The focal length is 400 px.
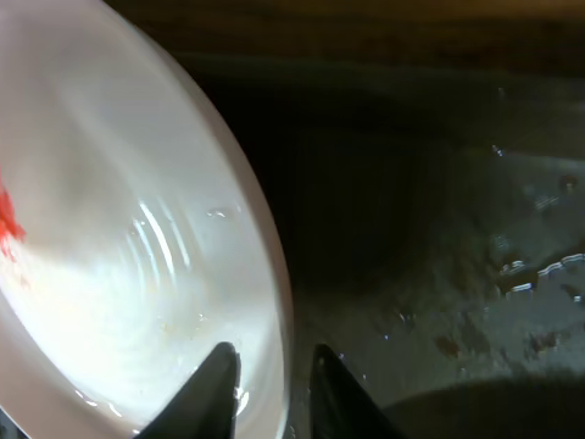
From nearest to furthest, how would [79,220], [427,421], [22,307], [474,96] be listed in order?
1. [474,96]
2. [427,421]
3. [79,220]
4. [22,307]

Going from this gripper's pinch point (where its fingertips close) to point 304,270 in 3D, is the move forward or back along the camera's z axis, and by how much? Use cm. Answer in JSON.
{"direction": "forward", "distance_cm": 2.3}

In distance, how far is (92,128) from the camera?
0.120m

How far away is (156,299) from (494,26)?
0.121 meters

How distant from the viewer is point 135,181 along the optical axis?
4.74 inches

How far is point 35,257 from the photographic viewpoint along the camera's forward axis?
150mm

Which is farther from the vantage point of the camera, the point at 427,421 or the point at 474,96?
the point at 427,421

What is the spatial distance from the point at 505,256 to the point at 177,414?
0.263 ft

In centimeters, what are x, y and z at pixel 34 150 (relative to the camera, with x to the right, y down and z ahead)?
(-9.1, -2.4, 13.3)

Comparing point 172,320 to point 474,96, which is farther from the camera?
point 172,320

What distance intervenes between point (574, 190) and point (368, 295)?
2.12 inches

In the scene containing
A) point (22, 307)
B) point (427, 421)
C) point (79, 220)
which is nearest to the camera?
point (427, 421)

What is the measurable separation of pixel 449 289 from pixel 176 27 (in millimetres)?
109

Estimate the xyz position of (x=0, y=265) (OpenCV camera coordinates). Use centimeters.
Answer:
(-12.4, 1.9, 16.0)

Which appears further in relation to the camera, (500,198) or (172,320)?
(172,320)

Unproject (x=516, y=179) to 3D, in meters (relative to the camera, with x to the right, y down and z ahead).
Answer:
(0.051, -0.009, 0.092)

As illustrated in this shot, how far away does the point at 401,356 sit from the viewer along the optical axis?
0.112m

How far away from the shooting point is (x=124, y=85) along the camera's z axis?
4.29 inches

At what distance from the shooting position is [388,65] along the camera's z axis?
3.83 inches

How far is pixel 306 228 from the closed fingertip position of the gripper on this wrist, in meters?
0.039

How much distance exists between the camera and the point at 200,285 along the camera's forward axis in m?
0.121

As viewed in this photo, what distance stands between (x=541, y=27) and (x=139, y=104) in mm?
99

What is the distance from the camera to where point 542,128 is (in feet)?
0.288

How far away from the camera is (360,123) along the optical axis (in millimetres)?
103

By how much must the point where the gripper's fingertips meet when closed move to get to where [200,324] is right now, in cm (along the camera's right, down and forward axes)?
(-2.4, -0.1, 3.1)

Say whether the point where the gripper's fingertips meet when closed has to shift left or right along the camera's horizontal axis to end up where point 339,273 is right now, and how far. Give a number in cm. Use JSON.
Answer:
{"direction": "right", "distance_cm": 1.9}

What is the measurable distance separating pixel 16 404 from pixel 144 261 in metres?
0.094
